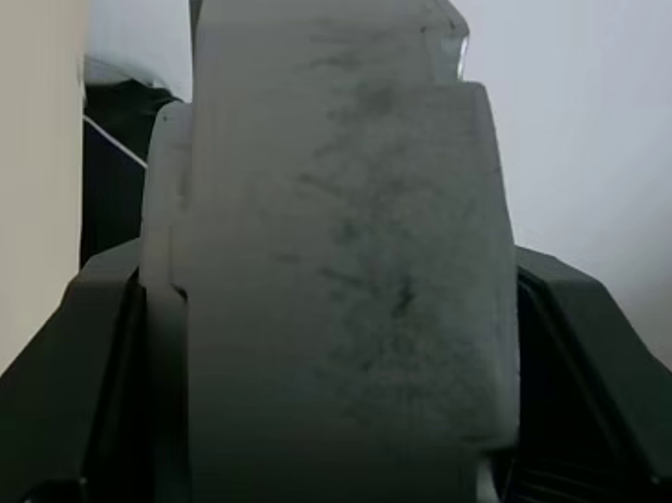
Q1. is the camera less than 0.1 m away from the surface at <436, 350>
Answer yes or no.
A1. yes

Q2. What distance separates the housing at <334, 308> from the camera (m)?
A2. roughly 0.067 m

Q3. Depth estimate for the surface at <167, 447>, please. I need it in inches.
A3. roughly 2.9 in

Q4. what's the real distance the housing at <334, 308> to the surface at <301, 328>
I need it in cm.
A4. roughly 0.4 cm

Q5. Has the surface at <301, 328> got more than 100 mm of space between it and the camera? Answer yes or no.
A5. no

